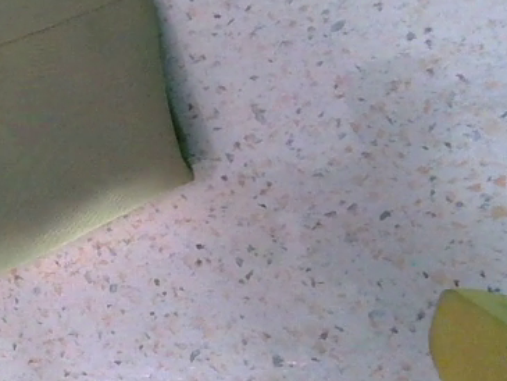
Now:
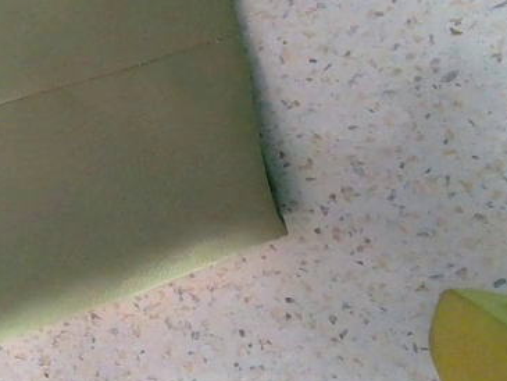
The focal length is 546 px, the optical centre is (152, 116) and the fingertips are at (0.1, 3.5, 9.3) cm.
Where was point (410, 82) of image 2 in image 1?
[304, 33]
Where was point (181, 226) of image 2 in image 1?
[94, 180]
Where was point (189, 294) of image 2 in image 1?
[107, 247]
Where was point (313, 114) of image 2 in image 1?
[218, 67]
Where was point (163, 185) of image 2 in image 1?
[78, 141]
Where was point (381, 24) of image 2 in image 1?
out of view
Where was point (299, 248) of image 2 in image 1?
[207, 195]
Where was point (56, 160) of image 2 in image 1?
out of view
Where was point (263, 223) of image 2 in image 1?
[173, 173]
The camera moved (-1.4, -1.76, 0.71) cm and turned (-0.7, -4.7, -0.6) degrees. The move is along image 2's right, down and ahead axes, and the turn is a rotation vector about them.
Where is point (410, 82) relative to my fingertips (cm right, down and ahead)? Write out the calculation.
Match in image 1: (304, 33)
Lens distortion: small
Without the rotation = (304, 33) rotated by (0.7, 4.7, 0.6) degrees = (355, 26)
Shift in y = 26 - 82 = -56 px
Pixels from centre = 26 - 116 = -90 px
Depth = (focal length * move down - pixels from centre * move ahead) / shift = (546 * (-1.76) - (-90) * 0.71) / (-56) = (-960.96 - (-63.9)) / (-56) = -897.06 / (-56) = 16.0 cm
Right of the camera = (x - centre x) * depth / focal length = (410 - 152) * 16.0 / 546 = 7.6 cm
Down from the camera = (y - centre y) * depth / focal length = (82 - 116) * 16.0 / 546 = -1.0 cm
Offset = (right, down, depth) - fingertips = (7.6, -1.0, 16.0) - (0.1, 3.5, 9.3) = (7.5, -4.5, 6.7) cm
Between the fingers? no
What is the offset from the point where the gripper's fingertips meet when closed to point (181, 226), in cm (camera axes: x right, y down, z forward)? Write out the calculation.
Match in image 1: (94, 180)
Lens distortion: small
Without the rotation = (94, 180) rotated by (0.7, 4.7, 0.6) degrees = (138, 173)
Shift in y = 173 - 226 = -53 px
Pixels from centre = 173 - 116 = 57 px
Depth = (focal length * move down - pixels from centre * move ahead) / shift = (546 * (-1.76) - 57 * 0.71) / (-53) = (-960.96 - 40.47) / (-53) = -1001.43 / (-53) = 18.9 cm
Right of the camera = (x - centre x) * depth / focal length = (181 - 152) * 18.9 / 546 = 1.0 cm
Down from the camera = (y - centre y) * depth / focal length = (226 - 116) * 18.9 / 546 = 3.8 cm
Offset = (right, down, depth) - fingertips = (1.0, 3.8, 18.9) - (0.1, 3.5, 9.3) = (0.9, 0.3, 9.6) cm
Between the fingers? no
